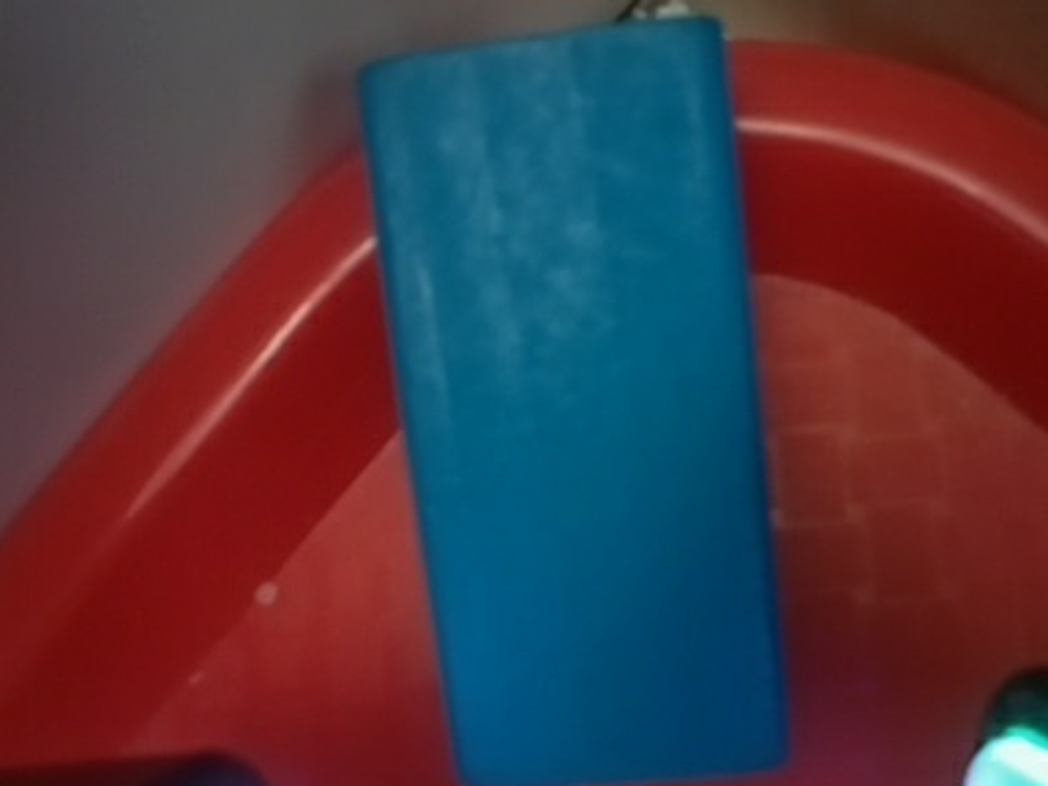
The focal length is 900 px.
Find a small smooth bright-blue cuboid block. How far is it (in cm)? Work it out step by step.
Location: (555, 176)
Edges: (538, 40), (627, 782)
Apparent size = sqrt((627 - 538)^2 + (782 - 40)^2) = 747 px
Real size ≈ 6.1 cm
Depth = focal length * real size / apparent size = 900 * 6.1 / 747 = 7.3 cm
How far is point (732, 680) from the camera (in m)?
0.07
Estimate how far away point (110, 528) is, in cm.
8.0
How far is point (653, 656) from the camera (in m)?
0.07
